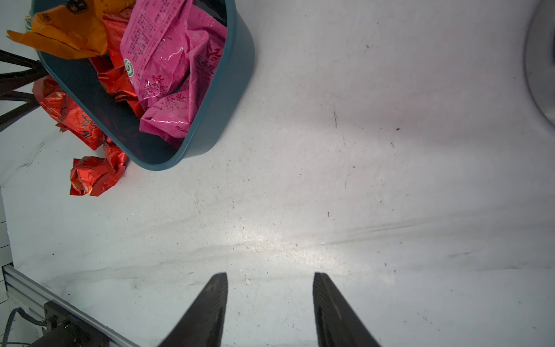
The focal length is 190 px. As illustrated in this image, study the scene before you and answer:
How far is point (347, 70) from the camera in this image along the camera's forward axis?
0.169m

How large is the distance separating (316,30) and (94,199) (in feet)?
1.307

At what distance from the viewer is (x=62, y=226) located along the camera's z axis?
365mm

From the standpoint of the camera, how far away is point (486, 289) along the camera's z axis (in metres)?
0.156

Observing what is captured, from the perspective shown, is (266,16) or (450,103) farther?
(266,16)

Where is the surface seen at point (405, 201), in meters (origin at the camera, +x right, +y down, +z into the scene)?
(0.115, 0.022, 0.167)

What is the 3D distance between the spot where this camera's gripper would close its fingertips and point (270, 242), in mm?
124

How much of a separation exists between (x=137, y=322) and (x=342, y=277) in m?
0.347

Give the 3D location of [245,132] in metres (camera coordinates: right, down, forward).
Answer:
(-0.029, -0.042, 0.210)

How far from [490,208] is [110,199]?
45.1 centimetres

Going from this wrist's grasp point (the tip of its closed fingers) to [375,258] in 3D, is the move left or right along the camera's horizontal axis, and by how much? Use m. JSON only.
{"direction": "right", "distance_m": 0.096}

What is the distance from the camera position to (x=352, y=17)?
0.163 m

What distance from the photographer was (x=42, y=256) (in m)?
0.406

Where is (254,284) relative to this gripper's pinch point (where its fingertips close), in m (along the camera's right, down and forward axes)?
(-0.021, 0.073, 0.137)

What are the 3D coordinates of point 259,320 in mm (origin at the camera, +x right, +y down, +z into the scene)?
(-15, 167, 237)

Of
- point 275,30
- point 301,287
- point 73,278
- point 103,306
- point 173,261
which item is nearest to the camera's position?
point 275,30

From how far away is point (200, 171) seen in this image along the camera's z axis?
0.238 m

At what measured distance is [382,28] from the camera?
0.157 m

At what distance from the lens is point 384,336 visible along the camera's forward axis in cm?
18.8

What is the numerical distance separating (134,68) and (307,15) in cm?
16.5

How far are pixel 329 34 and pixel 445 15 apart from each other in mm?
82

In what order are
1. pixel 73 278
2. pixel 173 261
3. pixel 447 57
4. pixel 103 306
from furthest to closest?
pixel 73 278, pixel 103 306, pixel 173 261, pixel 447 57

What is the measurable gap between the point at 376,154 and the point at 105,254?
429 millimetres

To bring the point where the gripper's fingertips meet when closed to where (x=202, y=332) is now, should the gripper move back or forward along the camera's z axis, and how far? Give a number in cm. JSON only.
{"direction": "back", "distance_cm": 3.1}

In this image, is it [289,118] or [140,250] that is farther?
[140,250]

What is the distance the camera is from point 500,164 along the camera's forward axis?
0.143 m
